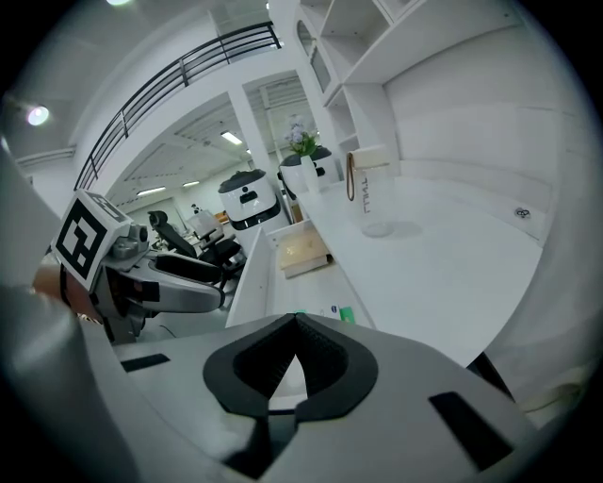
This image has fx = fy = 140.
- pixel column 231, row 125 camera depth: 8.5 ft
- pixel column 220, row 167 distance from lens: 12.3 ft
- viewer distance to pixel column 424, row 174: 1.7 ft
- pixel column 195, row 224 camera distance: 5.2 ft
